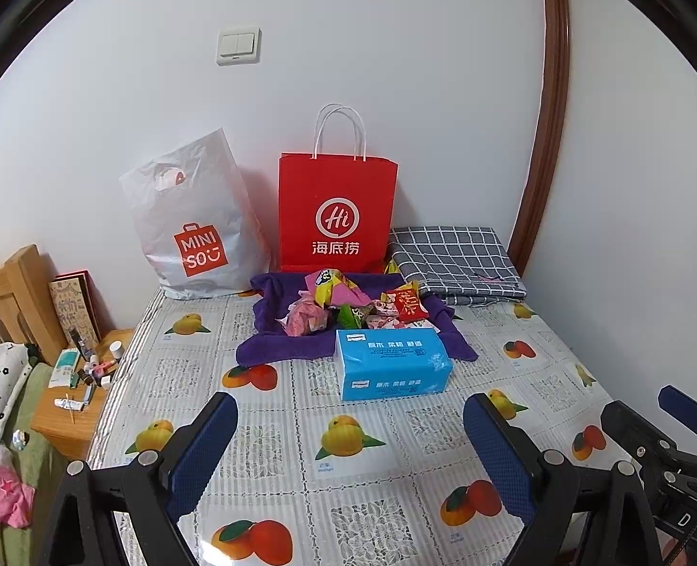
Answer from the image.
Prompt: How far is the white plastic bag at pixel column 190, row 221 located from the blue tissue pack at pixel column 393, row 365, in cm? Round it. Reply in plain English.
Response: The distance of the white plastic bag at pixel column 190, row 221 from the blue tissue pack at pixel column 393, row 365 is about 42 centimeters.

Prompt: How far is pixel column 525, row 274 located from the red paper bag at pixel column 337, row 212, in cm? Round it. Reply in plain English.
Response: The distance of pixel column 525, row 274 from the red paper bag at pixel column 337, row 212 is about 64 centimeters.

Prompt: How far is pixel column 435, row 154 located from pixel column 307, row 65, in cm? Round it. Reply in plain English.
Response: The distance of pixel column 435, row 154 from pixel column 307, row 65 is about 36 centimeters.

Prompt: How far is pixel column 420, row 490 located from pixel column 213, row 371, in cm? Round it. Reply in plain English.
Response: The distance of pixel column 420, row 490 from pixel column 213, row 371 is about 33 centimeters.

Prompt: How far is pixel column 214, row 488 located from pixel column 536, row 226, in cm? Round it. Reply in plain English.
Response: The distance of pixel column 214, row 488 from pixel column 536, row 226 is about 95 centimeters.

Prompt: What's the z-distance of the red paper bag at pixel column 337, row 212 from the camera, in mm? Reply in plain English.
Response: The z-distance from the camera to the red paper bag at pixel column 337, row 212 is 558 millimeters.

